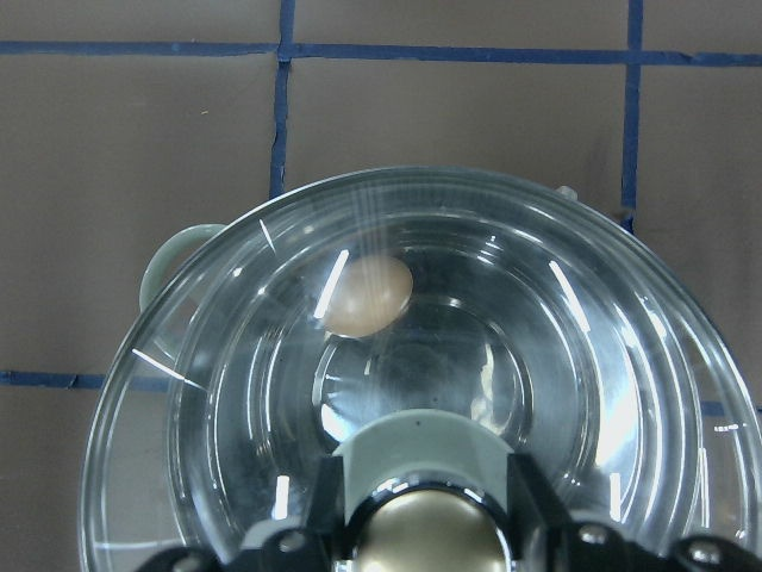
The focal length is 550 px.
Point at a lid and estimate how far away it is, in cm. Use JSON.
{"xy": [474, 294], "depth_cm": 28.9}
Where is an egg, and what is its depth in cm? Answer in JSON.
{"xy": [374, 286], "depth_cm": 28.5}
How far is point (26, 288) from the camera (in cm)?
38.9
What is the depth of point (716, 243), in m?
0.369
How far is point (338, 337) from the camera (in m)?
0.304
